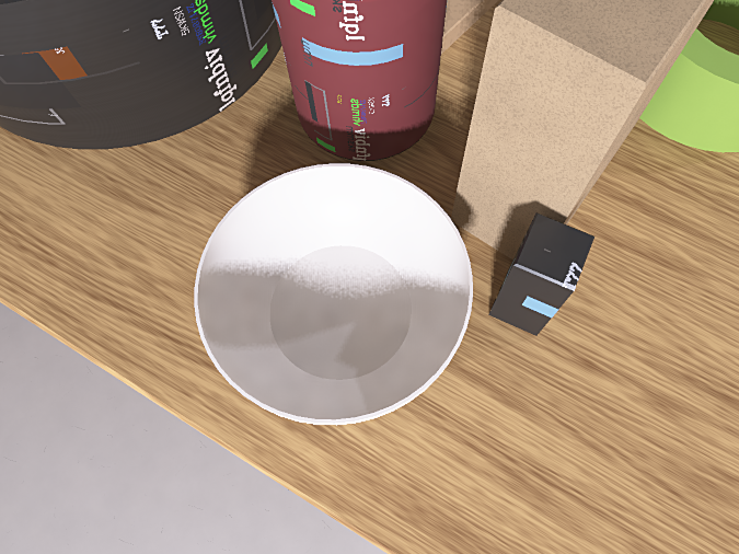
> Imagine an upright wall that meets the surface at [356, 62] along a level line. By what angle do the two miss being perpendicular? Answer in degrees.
90 deg
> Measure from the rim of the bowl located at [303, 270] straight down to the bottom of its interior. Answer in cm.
3cm
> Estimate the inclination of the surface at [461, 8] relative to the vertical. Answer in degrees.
89 deg
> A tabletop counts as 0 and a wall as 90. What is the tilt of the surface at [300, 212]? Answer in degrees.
50 deg
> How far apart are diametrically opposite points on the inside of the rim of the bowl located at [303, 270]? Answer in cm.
11cm
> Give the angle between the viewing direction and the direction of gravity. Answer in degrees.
22 deg
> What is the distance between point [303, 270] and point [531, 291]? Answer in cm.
11cm
